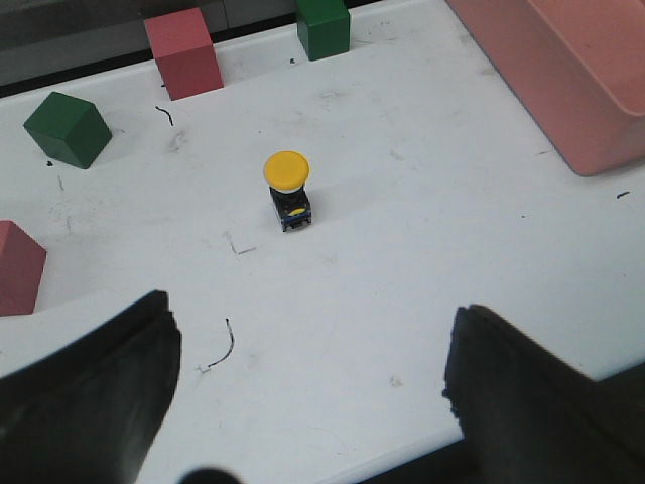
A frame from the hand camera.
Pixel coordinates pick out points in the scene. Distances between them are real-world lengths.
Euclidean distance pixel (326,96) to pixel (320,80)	25 millimeters
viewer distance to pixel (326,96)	542 millimeters
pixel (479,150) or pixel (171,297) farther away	pixel (479,150)
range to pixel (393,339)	405 millimeters
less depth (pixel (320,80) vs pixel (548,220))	pixel (548,220)
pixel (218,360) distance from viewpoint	398 millimeters
